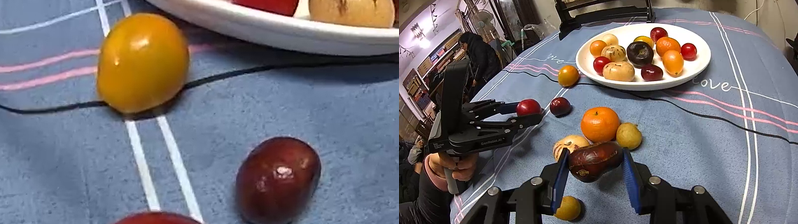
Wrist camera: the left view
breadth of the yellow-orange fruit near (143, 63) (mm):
38
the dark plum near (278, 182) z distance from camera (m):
0.135
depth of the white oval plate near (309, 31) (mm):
165
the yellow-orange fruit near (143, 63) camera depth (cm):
16.8
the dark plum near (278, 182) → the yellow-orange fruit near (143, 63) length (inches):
2.8
